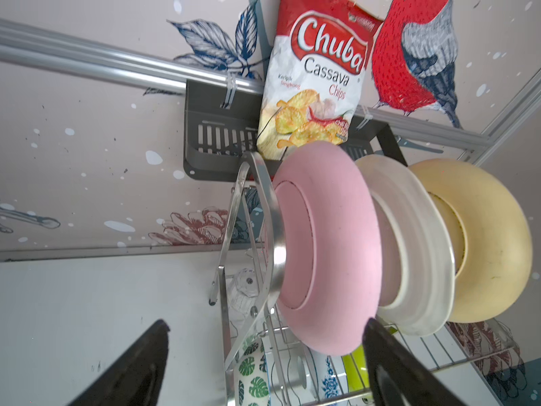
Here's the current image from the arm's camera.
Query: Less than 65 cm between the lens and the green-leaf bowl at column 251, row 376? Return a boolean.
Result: True
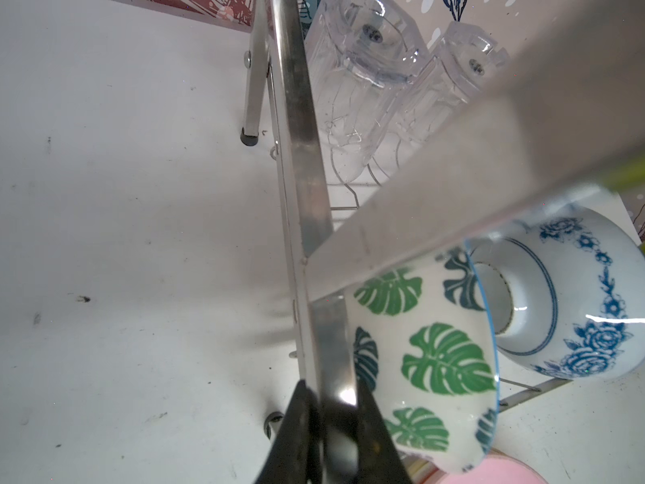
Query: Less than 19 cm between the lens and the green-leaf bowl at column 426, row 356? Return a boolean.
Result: True
